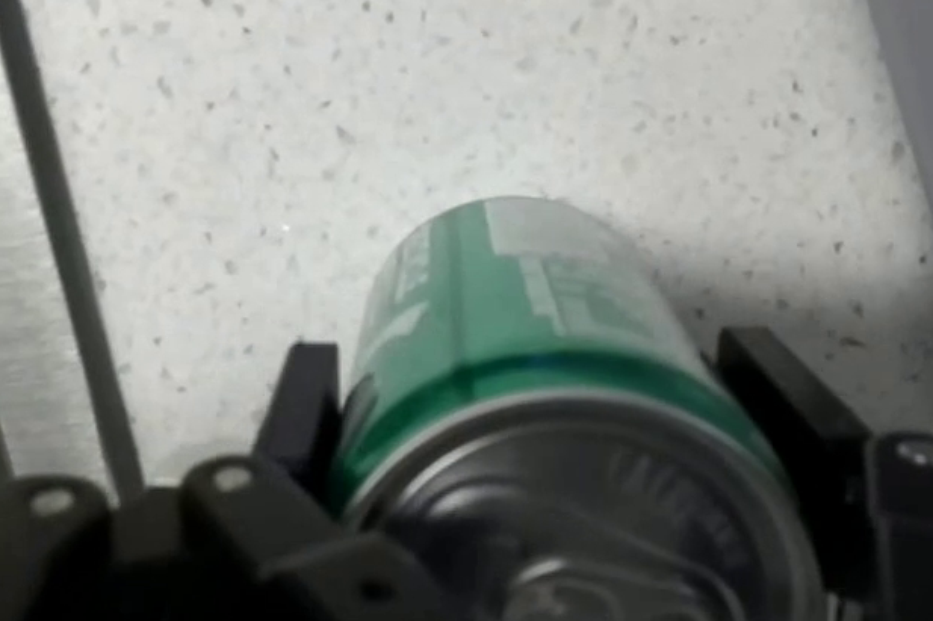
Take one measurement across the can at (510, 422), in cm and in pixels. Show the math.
Real size: about 4.7 cm
Endpoints: (342, 434), (739, 406)
Apparent size = sqrt((739 - 342)^2 + (434 - 406)^2) = 398 px
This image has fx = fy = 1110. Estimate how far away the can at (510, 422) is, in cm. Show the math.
Depth = focal length * real size / apparent size = 1110 * 4.7 / 398 = 13.1 cm
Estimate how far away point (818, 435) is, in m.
0.132
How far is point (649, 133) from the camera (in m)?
0.210
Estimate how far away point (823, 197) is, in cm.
20.8
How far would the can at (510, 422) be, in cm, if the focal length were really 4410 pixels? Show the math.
Depth = focal length * real size / apparent size = 4410 * 4.7 / 398 = 52.1 cm
